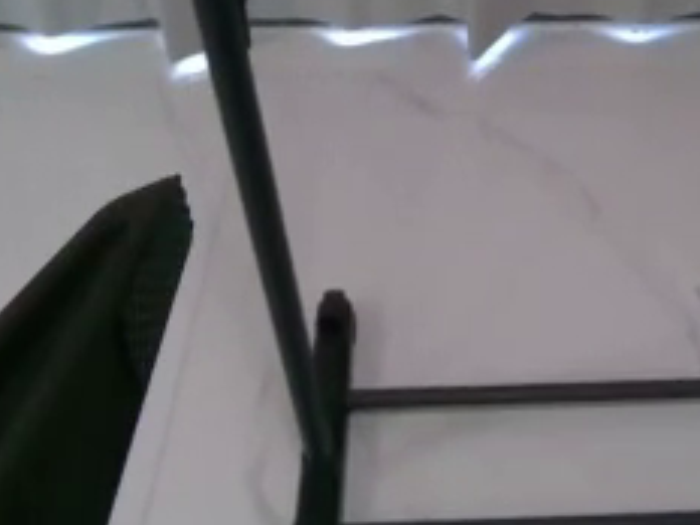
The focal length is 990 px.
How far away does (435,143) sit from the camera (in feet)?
4.092

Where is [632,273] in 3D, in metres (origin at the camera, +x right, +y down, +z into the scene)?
(0.318, 0.012, 1.060)

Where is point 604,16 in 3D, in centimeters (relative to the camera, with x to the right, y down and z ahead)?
(37.0, -35.5, 135.8)

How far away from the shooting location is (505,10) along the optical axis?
1.323m

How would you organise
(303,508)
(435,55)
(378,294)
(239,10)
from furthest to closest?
(435,55) > (378,294) > (303,508) > (239,10)

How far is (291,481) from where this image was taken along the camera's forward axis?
3.024 ft

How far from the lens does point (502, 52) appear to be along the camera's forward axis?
1364mm

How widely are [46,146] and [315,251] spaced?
0.412 metres

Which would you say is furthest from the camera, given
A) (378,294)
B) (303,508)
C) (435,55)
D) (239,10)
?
(435,55)

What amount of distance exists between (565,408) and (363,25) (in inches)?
27.33

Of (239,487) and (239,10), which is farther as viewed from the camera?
(239,487)

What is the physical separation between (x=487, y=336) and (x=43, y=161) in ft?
2.047

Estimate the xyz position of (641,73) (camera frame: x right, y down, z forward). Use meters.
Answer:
(0.409, -0.264, 1.313)

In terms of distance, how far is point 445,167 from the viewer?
3.978 feet

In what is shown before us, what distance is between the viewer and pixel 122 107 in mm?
1350

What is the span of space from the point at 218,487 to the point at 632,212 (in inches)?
22.09

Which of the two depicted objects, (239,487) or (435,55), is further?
(435,55)

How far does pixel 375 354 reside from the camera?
1018 millimetres

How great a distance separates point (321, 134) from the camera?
127.6cm

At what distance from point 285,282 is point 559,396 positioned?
40.0 cm

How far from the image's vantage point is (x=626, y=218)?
111.8 centimetres

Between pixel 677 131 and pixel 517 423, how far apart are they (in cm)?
50.7
